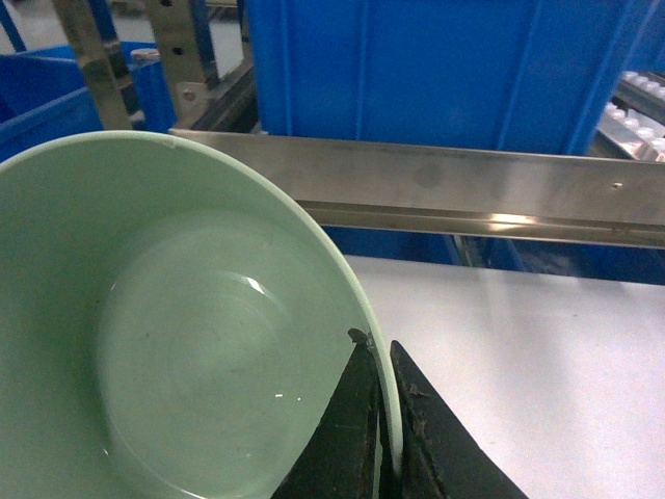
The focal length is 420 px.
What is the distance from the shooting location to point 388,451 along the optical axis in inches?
3.13

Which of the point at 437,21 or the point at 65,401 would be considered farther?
the point at 437,21

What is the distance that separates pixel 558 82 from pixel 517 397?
12.01 inches

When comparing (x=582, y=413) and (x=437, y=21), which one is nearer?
(x=437, y=21)

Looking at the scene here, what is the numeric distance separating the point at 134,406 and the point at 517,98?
0.384m

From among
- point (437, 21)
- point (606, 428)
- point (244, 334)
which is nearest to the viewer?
point (244, 334)

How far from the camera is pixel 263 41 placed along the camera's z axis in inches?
14.13

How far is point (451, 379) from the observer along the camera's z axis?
0.436 m

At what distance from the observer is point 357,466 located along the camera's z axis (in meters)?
0.062

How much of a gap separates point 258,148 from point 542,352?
38.0 centimetres

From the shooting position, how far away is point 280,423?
120 mm

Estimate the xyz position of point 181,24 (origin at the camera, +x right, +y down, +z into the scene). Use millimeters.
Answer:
(-176, -256, 451)

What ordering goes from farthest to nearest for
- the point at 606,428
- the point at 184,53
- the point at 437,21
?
the point at 184,53, the point at 606,428, the point at 437,21

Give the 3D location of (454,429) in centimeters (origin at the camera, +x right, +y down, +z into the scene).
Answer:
(1.9, 2.9, 7.0)

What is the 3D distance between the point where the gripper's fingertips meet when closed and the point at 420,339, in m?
0.382

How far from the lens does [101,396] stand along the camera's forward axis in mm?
130

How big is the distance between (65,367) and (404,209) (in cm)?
36.7

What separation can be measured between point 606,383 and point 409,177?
0.304m

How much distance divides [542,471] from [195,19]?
578 mm

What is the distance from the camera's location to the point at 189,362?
0.126 m

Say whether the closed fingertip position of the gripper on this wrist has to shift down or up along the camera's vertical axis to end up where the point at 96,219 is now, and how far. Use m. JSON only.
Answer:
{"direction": "up", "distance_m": 0.033}

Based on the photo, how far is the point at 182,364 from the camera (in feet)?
0.414

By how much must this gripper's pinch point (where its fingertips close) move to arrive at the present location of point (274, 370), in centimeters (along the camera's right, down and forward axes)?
(-2.8, 1.0, 2.0)

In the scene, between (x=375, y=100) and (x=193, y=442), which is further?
(x=375, y=100)

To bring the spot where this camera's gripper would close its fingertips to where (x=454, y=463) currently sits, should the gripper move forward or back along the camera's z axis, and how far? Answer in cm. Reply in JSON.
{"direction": "back", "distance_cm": 3.8}

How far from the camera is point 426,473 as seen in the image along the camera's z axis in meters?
0.064

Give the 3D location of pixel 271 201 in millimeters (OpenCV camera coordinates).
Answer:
(-14, -12, 86)
